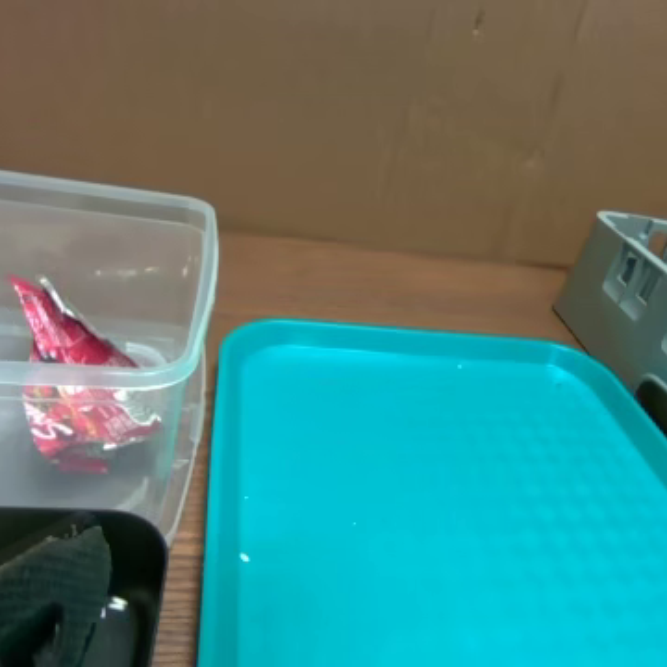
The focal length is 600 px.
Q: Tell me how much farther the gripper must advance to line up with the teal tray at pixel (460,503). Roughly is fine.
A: Looks like 19 cm.
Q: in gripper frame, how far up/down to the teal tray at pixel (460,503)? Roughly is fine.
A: It's 16 cm down in the gripper's frame.
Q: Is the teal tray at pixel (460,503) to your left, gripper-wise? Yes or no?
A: no
